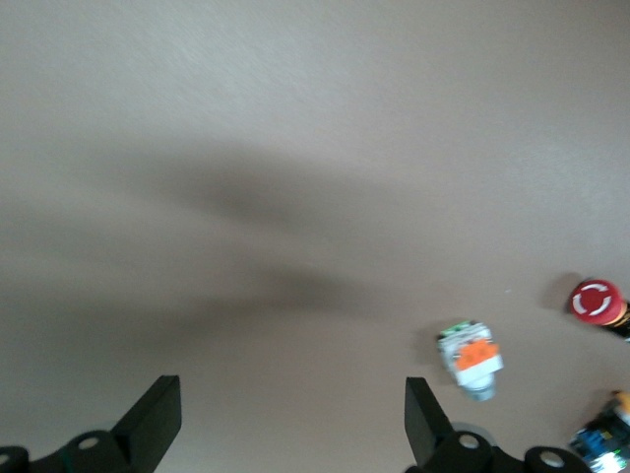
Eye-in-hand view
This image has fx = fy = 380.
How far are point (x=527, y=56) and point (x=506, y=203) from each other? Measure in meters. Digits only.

0.103

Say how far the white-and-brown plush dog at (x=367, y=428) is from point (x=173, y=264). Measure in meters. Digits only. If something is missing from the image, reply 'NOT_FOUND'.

NOT_FOUND

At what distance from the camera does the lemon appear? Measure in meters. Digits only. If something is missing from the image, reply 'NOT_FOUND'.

NOT_FOUND

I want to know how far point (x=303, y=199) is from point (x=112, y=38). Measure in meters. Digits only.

0.146

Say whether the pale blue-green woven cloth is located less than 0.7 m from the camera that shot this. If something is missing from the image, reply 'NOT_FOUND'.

NOT_FOUND

